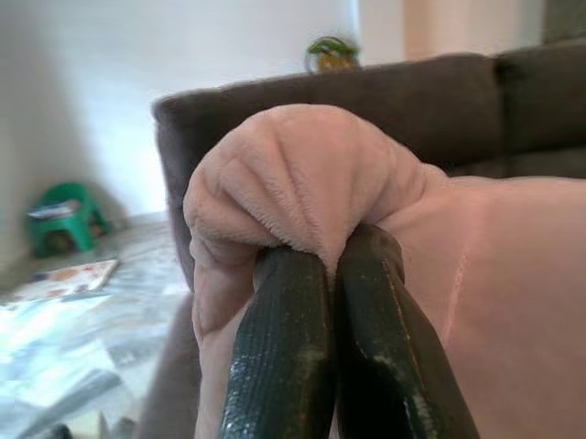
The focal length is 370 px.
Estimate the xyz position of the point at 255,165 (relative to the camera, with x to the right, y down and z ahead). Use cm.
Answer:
(-0.9, -1.2, 8.3)

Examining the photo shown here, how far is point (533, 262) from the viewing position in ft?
0.331

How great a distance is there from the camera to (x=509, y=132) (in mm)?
796

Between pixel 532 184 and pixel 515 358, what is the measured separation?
0.198ft

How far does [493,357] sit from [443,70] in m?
0.781

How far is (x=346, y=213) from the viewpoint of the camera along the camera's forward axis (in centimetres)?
8.3

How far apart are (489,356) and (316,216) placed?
6.1 cm

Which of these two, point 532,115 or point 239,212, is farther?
point 532,115

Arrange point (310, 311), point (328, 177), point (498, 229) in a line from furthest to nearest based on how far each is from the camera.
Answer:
point (498, 229), point (328, 177), point (310, 311)

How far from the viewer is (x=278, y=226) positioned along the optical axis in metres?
0.079

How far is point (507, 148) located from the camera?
807mm

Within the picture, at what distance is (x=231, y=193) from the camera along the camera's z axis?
8.6 centimetres

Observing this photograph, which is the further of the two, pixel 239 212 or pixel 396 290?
pixel 239 212

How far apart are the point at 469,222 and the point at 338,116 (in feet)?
0.176

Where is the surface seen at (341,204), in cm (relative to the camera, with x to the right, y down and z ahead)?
(1.0, -0.3, 8.2)

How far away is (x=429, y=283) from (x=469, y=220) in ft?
0.081

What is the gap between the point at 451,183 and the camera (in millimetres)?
129

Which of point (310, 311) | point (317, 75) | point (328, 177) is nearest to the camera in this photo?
point (310, 311)

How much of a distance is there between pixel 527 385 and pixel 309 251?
6.6 centimetres

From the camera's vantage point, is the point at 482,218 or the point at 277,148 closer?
the point at 277,148

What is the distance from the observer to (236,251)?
3.90 inches

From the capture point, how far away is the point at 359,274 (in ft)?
0.230

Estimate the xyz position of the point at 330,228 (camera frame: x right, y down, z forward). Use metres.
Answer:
(0.007, 0.002, 0.077)
